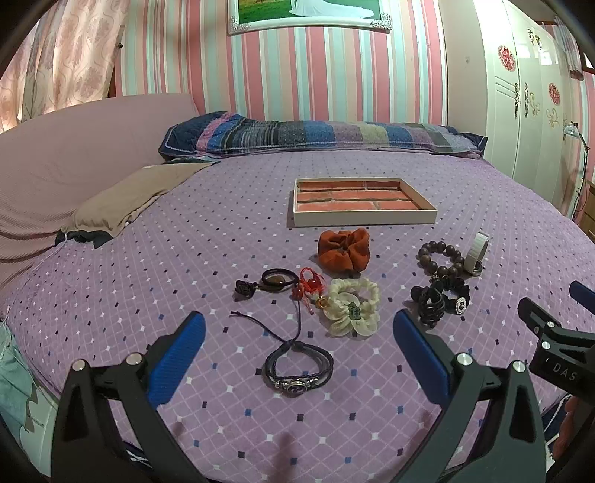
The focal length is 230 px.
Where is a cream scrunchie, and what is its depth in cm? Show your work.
Location: (350, 314)
Edges: (325, 307), (376, 307)
Span in pixels = 376 - 325 = 51 px
Real span: about 6.2 cm
Depth = focal length * real span / span in pixels = 230 * 6.2 / 51 = 28.0 cm
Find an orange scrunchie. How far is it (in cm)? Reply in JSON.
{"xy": [344, 250], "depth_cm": 35.1}
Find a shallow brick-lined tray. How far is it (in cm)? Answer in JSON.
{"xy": [323, 201], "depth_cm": 58.9}
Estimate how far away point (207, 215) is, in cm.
56.2
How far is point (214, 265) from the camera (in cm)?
37.5
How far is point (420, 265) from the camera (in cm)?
35.0
